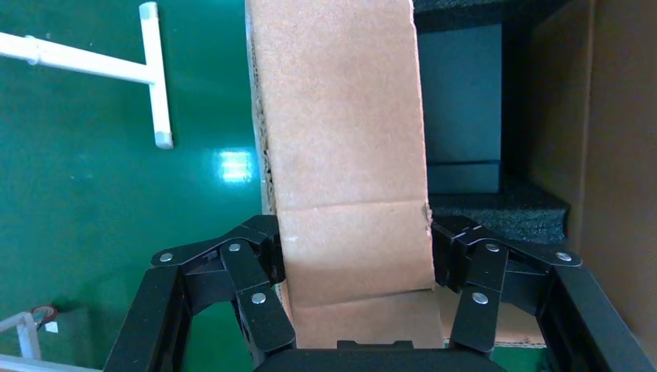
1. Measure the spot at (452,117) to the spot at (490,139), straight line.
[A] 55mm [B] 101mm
A
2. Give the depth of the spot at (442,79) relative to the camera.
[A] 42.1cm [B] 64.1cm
A
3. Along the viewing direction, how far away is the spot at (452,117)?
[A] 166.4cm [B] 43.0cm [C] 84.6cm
B
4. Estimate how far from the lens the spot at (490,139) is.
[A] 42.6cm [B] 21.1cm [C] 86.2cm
A
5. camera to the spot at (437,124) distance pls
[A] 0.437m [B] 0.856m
A
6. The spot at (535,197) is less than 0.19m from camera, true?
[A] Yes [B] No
B
